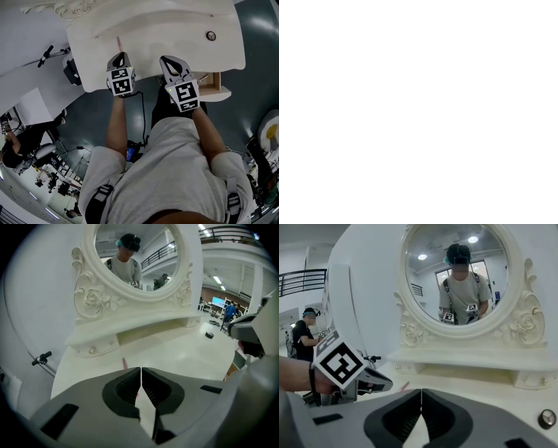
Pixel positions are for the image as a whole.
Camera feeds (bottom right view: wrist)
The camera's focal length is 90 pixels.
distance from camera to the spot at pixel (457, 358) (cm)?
28.4 cm

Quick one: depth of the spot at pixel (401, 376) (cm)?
39.8 cm

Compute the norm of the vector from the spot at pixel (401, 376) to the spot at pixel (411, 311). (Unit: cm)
32.2 cm

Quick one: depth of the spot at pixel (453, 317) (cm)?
36.7 cm

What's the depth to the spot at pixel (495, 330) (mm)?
257 mm

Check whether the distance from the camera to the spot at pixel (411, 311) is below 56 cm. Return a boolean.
True

